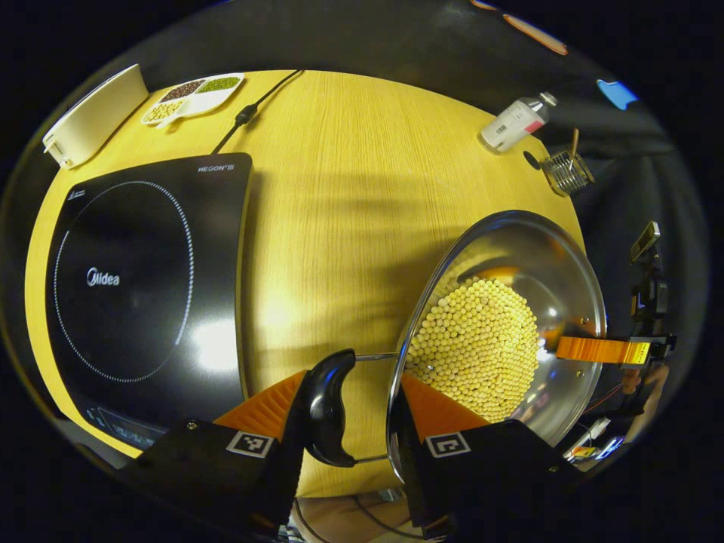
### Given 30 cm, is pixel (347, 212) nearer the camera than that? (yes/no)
Yes

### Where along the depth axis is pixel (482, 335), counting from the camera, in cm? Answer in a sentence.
Looking through the camera, pixel (482, 335) is about 18.4 cm away.

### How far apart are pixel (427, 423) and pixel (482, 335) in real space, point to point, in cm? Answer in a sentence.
As the crow flies, pixel (427, 423) to pixel (482, 335) is 13.2 cm.

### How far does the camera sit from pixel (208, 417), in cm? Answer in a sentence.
The distance from the camera to pixel (208, 417) is 12.5 cm.

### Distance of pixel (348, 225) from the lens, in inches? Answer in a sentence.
From the viewpoint of this photo, pixel (348, 225) is 9.1 in away.

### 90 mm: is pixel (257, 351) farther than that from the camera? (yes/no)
Yes

